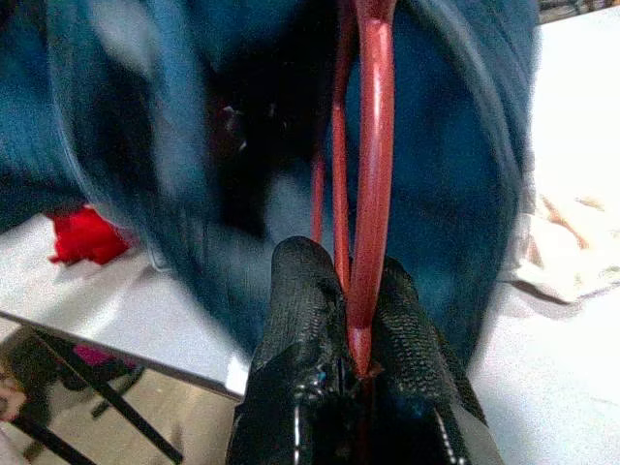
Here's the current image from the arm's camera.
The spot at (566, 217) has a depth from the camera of 240 mm.
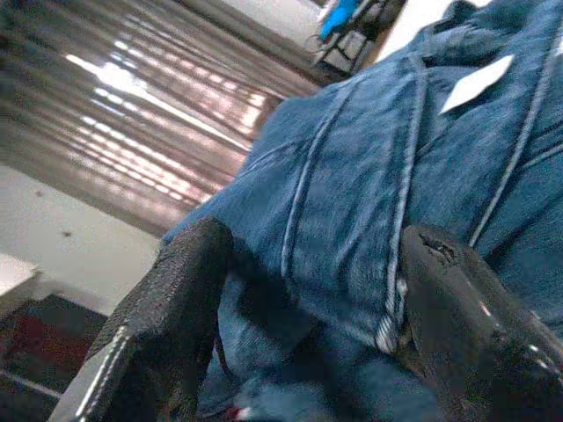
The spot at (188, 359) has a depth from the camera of 67 mm.
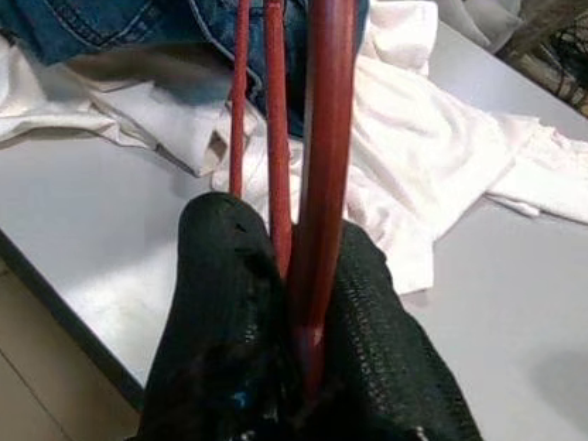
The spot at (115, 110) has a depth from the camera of 323 mm.
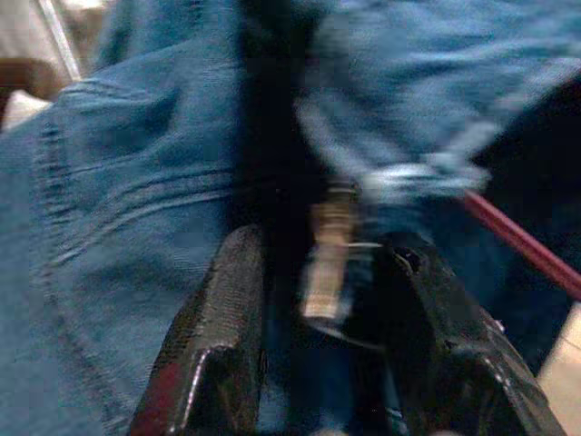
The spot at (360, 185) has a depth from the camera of 76 mm.
